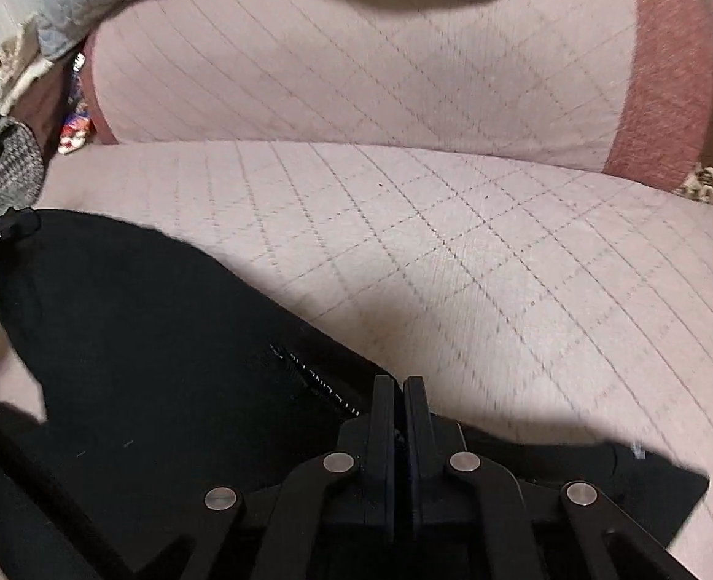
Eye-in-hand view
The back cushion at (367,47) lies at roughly 0.260m from the camera.
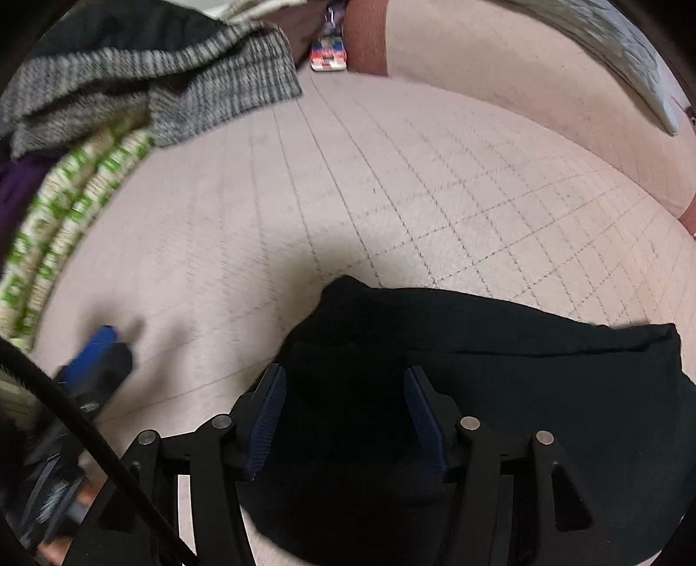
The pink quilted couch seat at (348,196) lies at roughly 0.202m from the camera.
